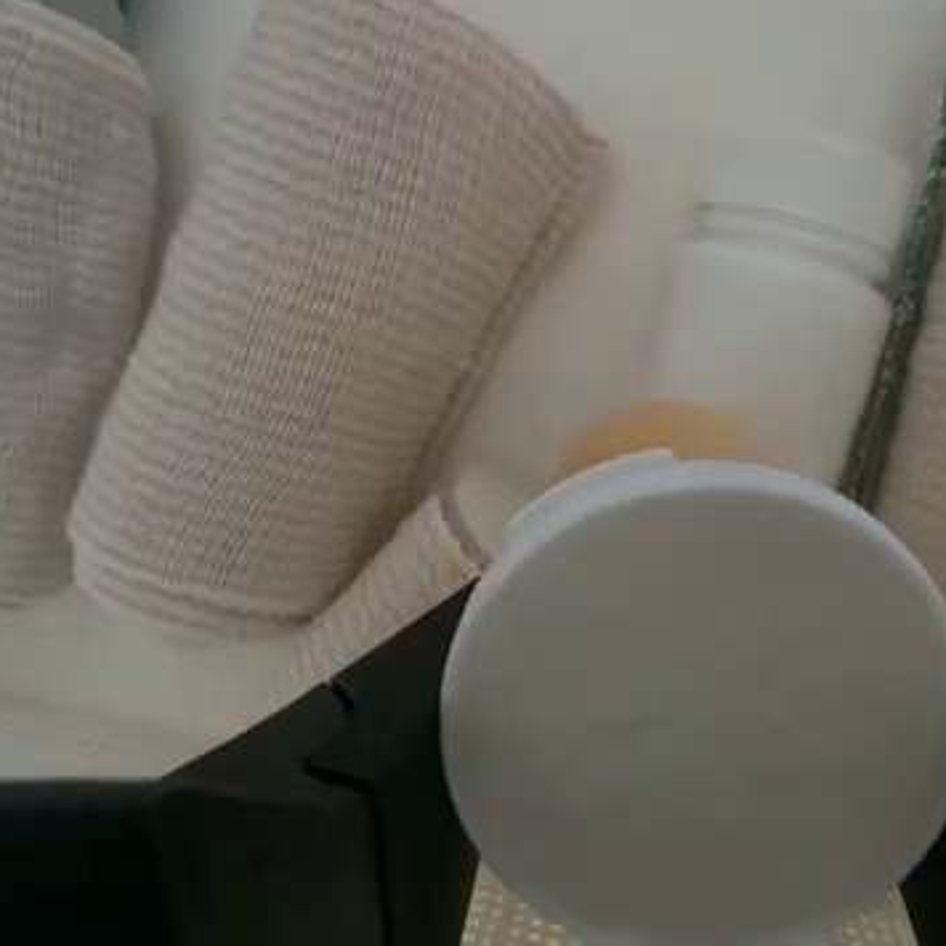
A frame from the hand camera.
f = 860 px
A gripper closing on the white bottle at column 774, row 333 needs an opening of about 3.7 centimeters.
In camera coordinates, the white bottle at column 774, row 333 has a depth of 13.6 centimeters.
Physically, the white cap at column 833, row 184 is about 3.3 centimeters in length.
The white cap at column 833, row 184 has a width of 1.4 centimeters.
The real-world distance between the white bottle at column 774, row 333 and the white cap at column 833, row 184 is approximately 2.5 centimeters.
